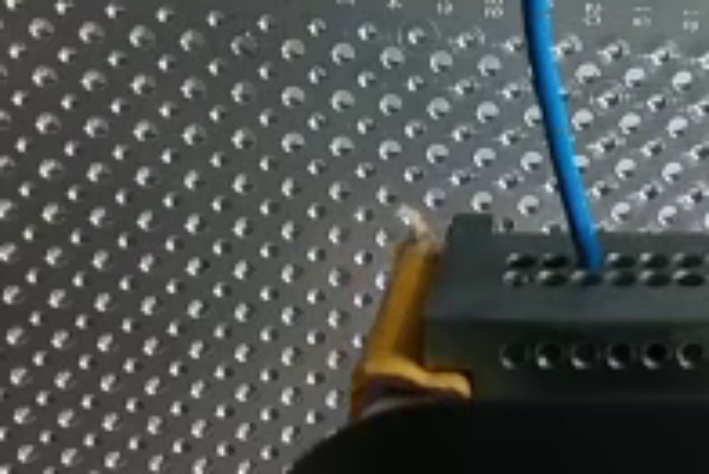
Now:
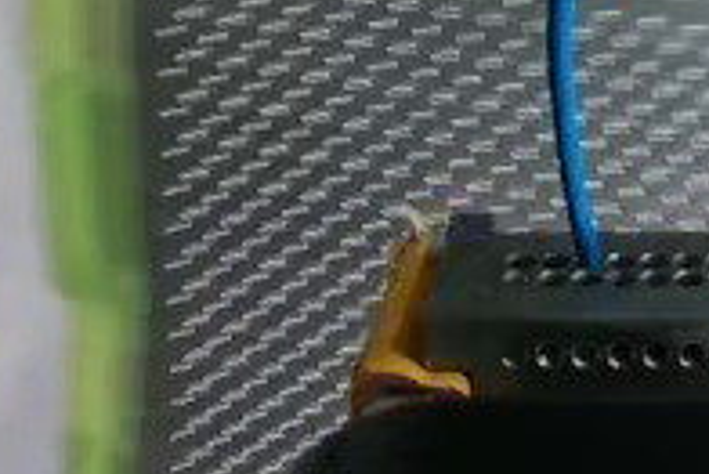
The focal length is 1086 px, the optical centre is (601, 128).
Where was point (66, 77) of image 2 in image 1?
out of view
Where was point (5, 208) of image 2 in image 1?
out of view
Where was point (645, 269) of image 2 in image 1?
on the gripper
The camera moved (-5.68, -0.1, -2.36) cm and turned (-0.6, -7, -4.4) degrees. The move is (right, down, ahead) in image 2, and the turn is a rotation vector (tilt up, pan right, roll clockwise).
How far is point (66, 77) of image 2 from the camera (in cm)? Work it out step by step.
Match in image 1: out of view, so can't triangulate
Depth ~ 52.1 cm
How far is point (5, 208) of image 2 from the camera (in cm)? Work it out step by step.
Match in image 1: out of view, so can't triangulate
Depth ~ 55.1 cm
